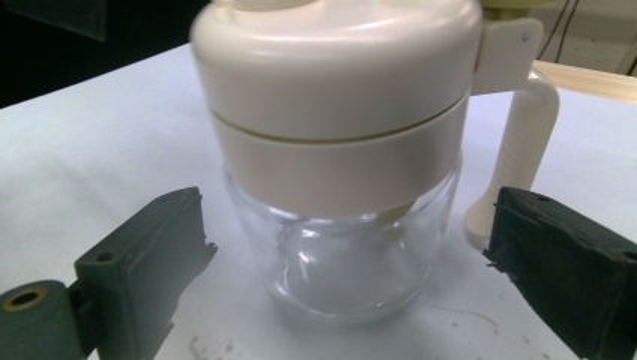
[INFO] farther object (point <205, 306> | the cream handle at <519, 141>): point <205, 306>
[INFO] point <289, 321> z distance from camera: 13.7 centimetres
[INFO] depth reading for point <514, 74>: 9.5 centimetres
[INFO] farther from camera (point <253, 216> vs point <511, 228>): point <253, 216>
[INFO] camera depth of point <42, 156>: 25.4 centimetres
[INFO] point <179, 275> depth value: 7.0 centimetres
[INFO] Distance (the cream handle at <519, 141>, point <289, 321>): 11.5 centimetres
